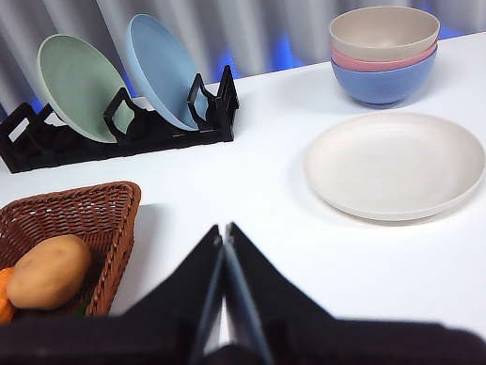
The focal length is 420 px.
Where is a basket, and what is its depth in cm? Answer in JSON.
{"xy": [97, 214], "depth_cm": 51.6}
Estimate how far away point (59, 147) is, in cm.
71.7
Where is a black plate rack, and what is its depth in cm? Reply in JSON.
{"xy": [44, 145], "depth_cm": 71.7}
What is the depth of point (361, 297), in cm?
39.0
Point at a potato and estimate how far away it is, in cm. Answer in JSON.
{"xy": [49, 275], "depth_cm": 40.7}
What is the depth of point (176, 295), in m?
0.09
